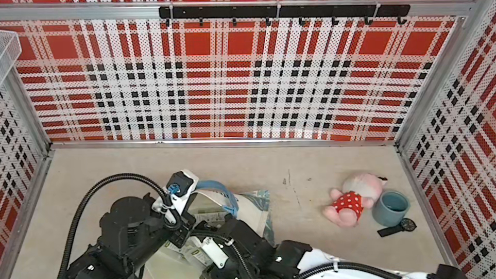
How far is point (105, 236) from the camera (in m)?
0.541
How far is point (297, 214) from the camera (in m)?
1.071
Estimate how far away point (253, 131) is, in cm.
127.8
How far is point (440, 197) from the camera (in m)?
1.088
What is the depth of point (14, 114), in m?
1.113
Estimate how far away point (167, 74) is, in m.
1.088
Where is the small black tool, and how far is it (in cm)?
(407, 224), 103.2 cm
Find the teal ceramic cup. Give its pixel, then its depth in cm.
(393, 206), 103.3 cm
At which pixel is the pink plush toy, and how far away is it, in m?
(356, 195), 1.018 m
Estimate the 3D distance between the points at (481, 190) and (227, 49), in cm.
73.1
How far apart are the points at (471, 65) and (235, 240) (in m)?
0.804
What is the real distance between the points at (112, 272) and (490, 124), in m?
0.915
